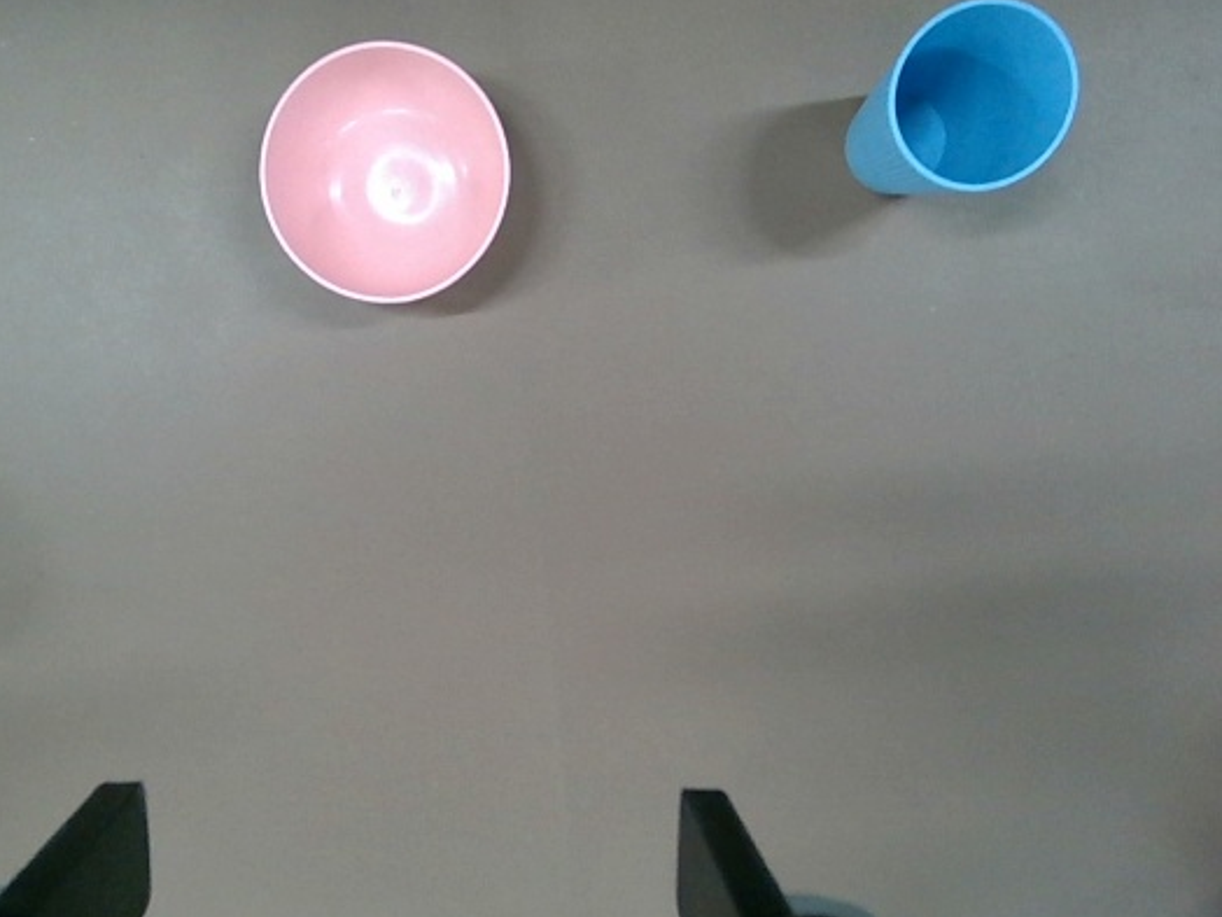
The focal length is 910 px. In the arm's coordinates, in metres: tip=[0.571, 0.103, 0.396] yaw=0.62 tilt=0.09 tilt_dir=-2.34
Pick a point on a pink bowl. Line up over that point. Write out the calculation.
Pink bowl: pixel (385, 171)
Going straight down, the gripper lands at: (517, 490)
Gap right in the image ≈ -0.074 m
Gap up in the image ≈ 0.189 m
Image right, in the arm's axes = (cos(yaw), sin(yaw)) = (cos(0.62), sin(0.62)) = (0.814, 0.581)
Image up, in the arm's axes = (-sin(yaw), cos(yaw)) = (-0.581, 0.814)
Move = gap right · image right + gap up · image up = -0.074 · (0.814, 0.581) + 0.189 · (-0.581, 0.814) = (-0.170, 0.111) m
New position = tip + move = (0.571, 0.103) + (-0.170, 0.111) = (0.401, 0.214) m
Distance to move = √((-0.170)² + 0.111²) = 0.203 m
Lined up before the move (within 0.02 m)? 0.203 ≥ 0.02, so no
